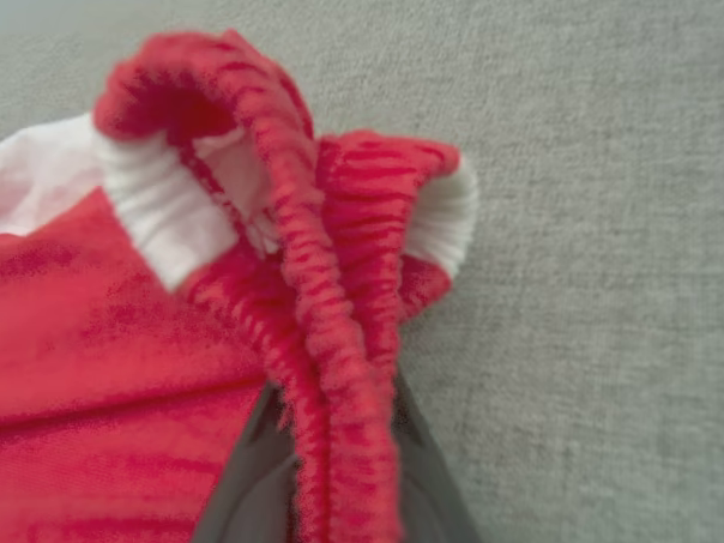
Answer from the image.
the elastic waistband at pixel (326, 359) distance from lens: 8 centimeters
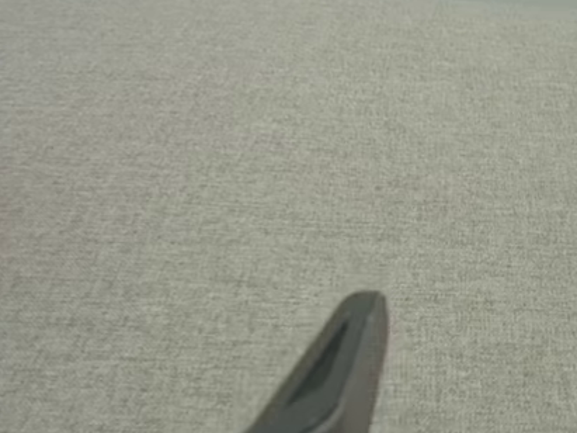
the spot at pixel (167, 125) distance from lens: 28 centimeters
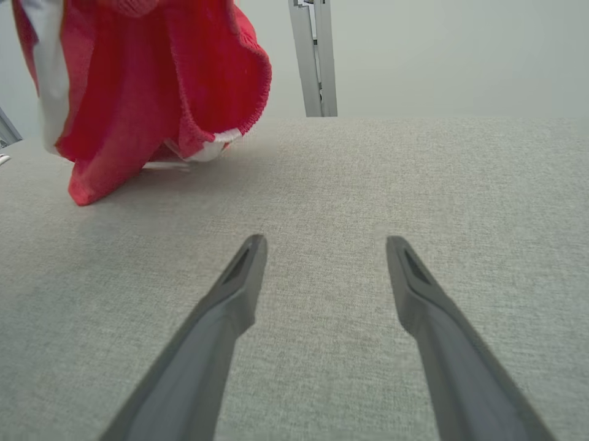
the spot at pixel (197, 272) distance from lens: 21 centimeters
